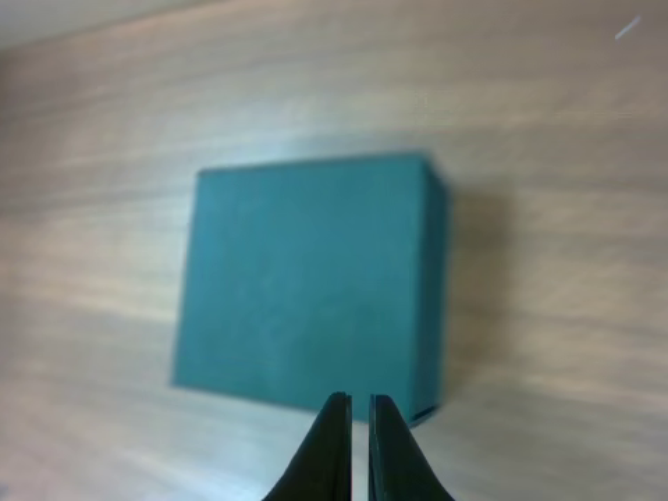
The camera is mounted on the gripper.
1. What's the camera's distance to point 27,102? Tell me briefly.
Estimated at 68.9 cm.
2. Compute the depth of point 517,245 in camera coordinates. Tell me briefly.
34.2 cm from the camera.
3. How far away does point 10,256 sit from the point where this was shot? Tell me briefly.
The camera is 64.1 cm from point 10,256.
4. Point 41,46 — depth? Tell me briefly.
The depth is 69.7 cm.
